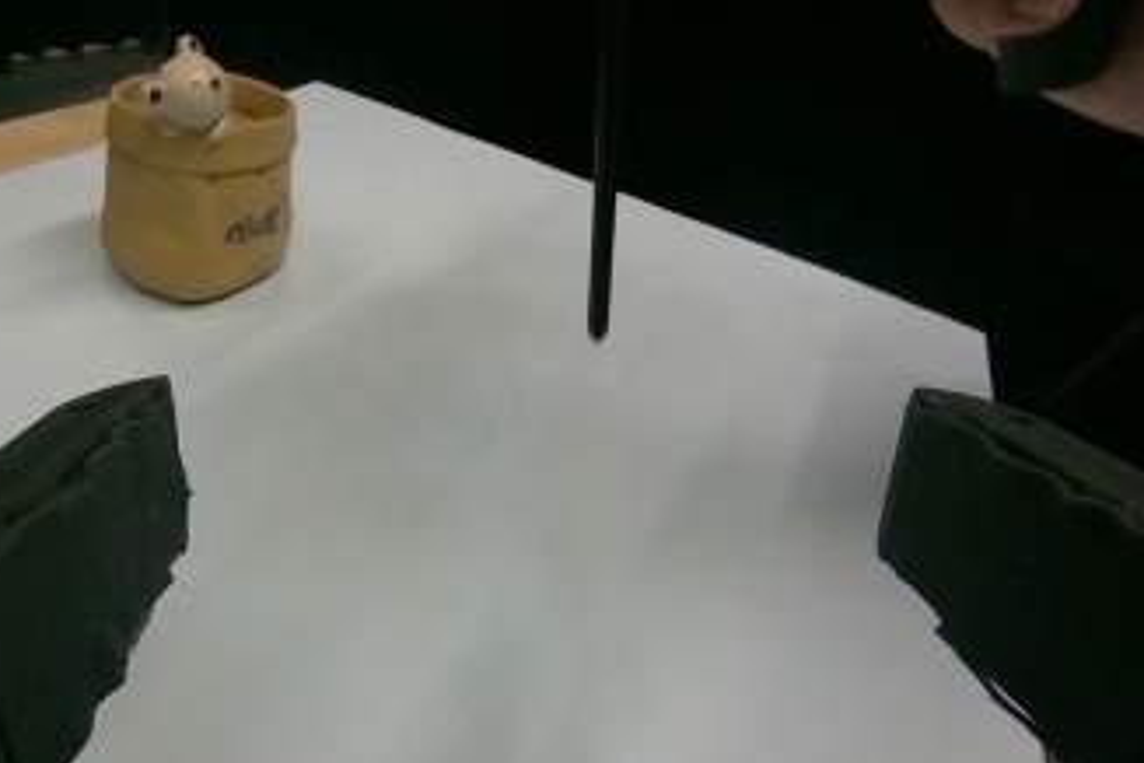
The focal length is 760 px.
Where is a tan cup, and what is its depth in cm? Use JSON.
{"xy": [197, 204], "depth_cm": 30.6}
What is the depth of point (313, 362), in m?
0.32
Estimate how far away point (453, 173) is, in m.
0.51
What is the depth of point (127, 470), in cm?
8.0
